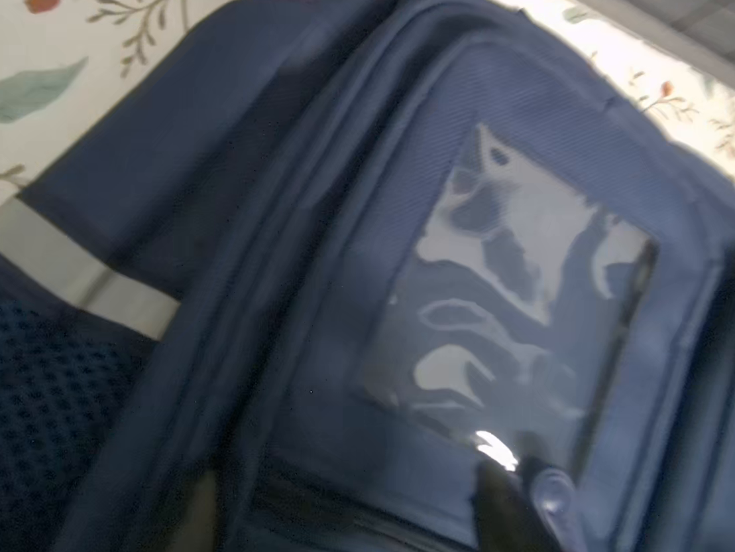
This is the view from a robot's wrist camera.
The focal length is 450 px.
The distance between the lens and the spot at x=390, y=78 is 4.6 inches.
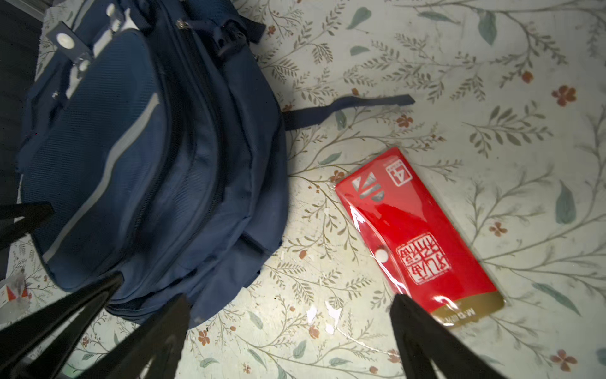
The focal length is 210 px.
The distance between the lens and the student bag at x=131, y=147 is 6.8 inches.
